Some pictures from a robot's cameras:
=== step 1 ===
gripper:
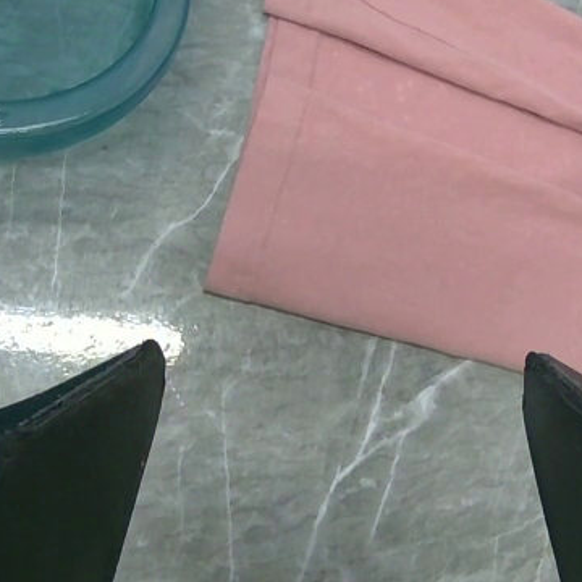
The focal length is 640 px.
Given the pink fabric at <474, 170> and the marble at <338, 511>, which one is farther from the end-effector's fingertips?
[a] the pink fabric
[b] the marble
a
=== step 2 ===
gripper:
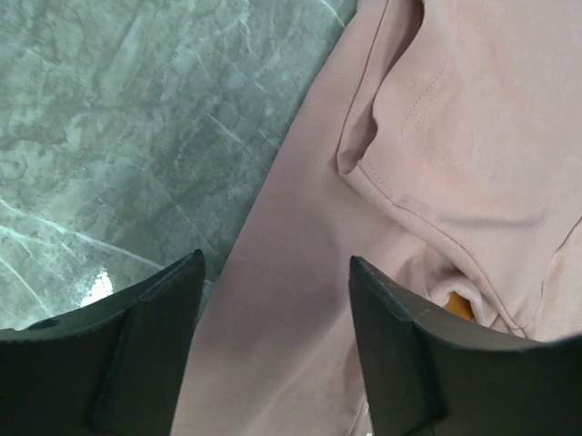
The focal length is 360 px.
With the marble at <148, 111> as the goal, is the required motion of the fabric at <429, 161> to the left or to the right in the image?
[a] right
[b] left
b
